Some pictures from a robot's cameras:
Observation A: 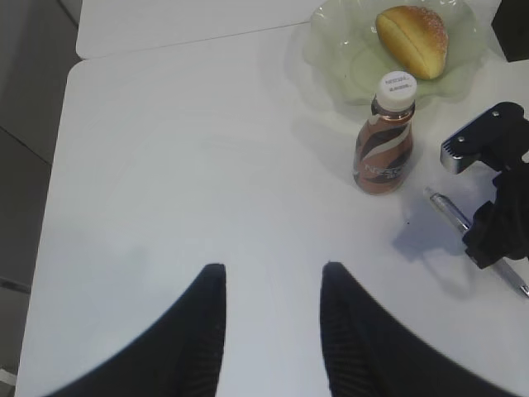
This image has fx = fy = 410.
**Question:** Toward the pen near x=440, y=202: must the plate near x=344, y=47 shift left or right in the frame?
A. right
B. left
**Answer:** A.

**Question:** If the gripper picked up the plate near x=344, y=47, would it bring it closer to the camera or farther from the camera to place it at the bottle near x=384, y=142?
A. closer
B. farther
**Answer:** A.

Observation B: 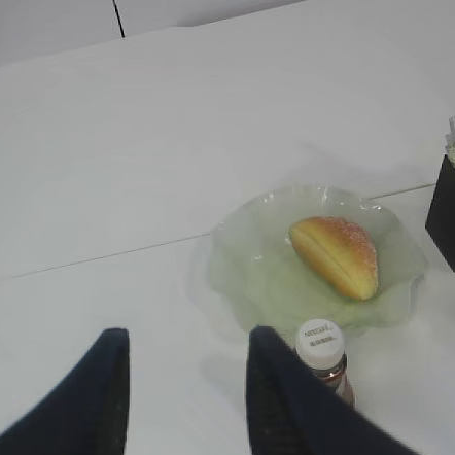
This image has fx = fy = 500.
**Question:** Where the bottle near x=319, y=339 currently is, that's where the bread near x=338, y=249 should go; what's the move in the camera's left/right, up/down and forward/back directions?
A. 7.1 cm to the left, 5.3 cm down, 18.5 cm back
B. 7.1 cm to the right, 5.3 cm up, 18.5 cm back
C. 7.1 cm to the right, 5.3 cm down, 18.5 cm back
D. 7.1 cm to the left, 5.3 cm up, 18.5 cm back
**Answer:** A.

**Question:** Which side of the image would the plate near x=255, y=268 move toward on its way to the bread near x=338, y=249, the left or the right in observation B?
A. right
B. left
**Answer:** A.

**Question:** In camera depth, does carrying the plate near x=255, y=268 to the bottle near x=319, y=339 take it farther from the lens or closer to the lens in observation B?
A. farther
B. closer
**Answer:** B.

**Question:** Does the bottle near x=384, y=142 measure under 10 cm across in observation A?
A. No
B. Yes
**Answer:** B.

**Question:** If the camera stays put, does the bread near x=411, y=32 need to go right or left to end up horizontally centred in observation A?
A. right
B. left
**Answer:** B.

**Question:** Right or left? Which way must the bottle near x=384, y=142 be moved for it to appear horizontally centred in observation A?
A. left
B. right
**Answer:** A.

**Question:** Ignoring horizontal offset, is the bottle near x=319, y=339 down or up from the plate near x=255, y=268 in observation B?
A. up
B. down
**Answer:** B.

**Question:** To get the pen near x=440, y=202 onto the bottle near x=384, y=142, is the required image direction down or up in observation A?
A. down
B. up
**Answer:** B.

